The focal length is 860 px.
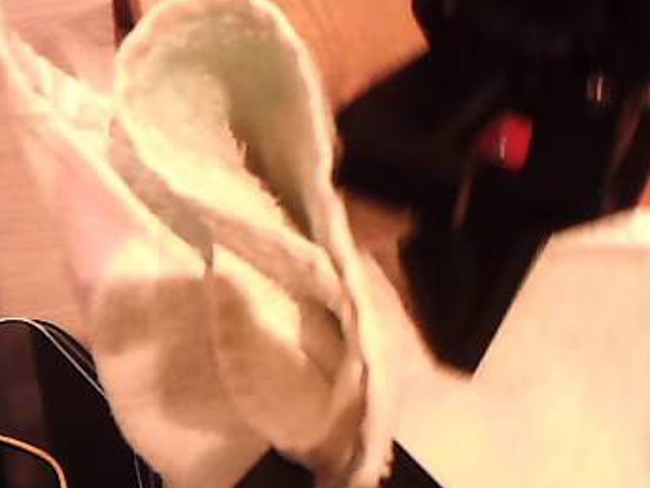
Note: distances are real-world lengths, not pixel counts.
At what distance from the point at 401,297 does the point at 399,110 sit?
0.072m

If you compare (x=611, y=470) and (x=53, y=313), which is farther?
(x=53, y=313)

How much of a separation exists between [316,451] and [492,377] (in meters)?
0.132

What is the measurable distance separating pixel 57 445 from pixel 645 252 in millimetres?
716

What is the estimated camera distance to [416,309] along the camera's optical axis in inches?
9.05

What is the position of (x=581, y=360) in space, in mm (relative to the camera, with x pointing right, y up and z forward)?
(70, -32, 235)

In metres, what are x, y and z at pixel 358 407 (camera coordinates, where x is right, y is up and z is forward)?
(0.004, -0.021, 0.109)

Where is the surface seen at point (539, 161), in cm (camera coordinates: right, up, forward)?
(4.2, 1.6, 17.0)

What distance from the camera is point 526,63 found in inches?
6.56

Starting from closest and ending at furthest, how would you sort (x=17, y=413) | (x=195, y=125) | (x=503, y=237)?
(x=195, y=125) → (x=503, y=237) → (x=17, y=413)

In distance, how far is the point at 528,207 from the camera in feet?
0.600

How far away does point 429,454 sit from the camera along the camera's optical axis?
224 mm

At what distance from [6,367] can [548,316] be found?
73.6cm

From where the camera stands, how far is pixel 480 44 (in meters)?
0.170

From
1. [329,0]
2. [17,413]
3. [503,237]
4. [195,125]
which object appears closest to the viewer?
[195,125]

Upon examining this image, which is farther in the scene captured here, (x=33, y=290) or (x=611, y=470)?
(x=33, y=290)

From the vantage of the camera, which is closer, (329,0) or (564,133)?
(564,133)

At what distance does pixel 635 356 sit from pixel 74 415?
0.716m

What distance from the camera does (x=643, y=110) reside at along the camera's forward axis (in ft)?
0.594

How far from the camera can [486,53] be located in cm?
16.9

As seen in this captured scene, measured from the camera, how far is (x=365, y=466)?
0.108 metres

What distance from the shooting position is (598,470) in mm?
226

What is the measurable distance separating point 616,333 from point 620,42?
100mm
